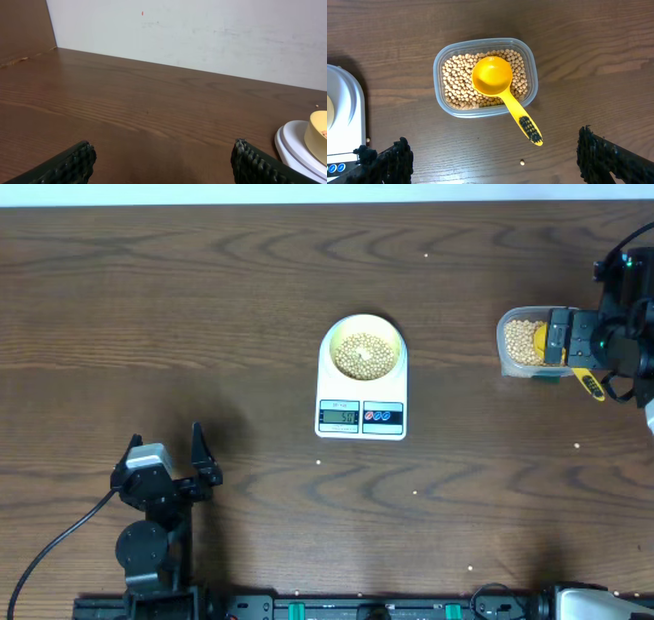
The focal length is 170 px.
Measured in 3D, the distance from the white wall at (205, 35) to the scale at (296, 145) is 39.5 centimeters.
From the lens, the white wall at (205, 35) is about 54.5 centimeters away.
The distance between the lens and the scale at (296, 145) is 28.2 centimeters.
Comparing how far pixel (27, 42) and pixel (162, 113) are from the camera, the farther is pixel (27, 42).
